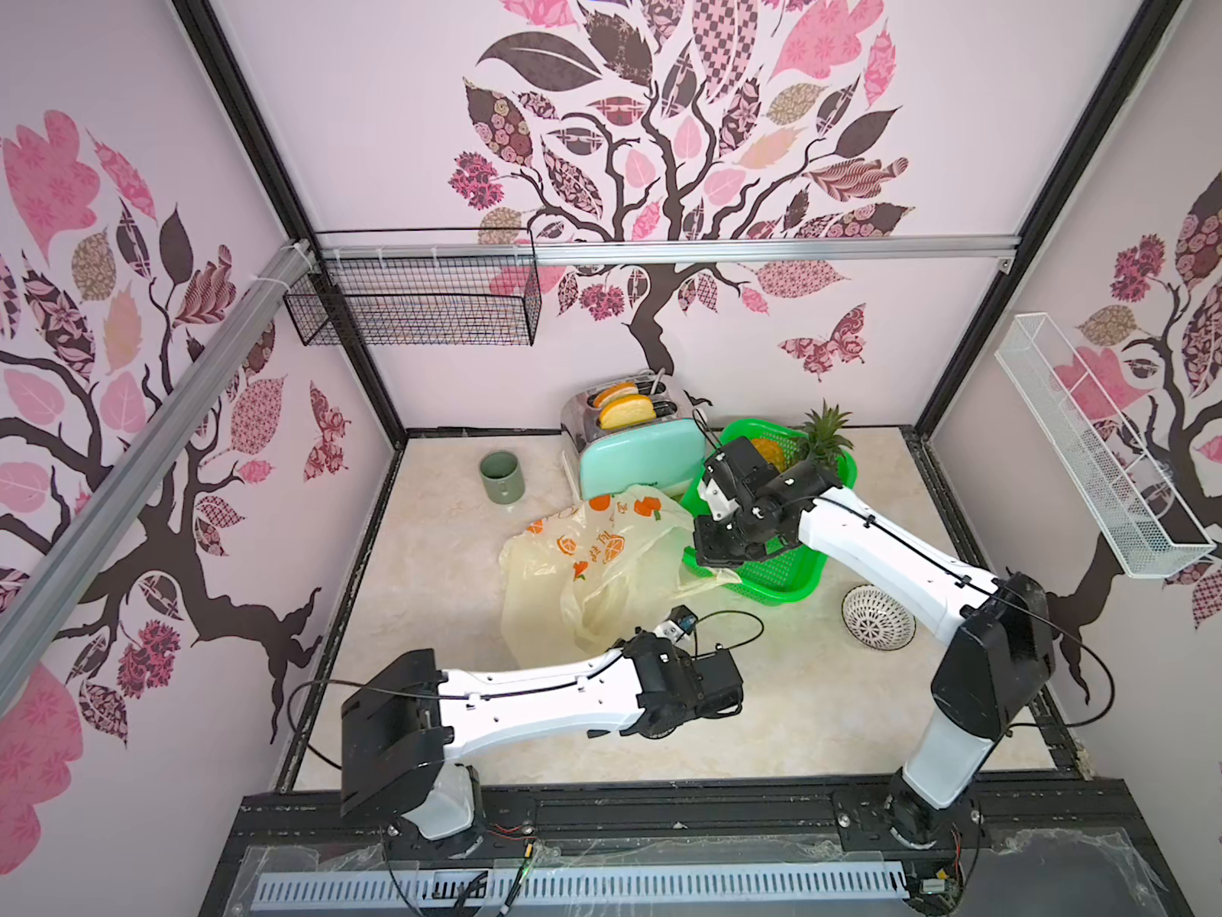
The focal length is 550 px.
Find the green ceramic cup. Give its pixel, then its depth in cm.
(500, 471), 108.0 cm
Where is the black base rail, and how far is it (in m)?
(623, 824), 0.763 m
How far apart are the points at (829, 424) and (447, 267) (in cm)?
70.4
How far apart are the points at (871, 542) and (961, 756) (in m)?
0.243
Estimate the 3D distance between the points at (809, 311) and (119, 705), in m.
1.153
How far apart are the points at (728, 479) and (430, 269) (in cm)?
63.6
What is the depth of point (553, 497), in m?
1.121
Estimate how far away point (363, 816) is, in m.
0.437
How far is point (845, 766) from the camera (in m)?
0.806
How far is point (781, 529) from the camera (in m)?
0.618
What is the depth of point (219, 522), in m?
0.752
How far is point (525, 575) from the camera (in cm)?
97.7
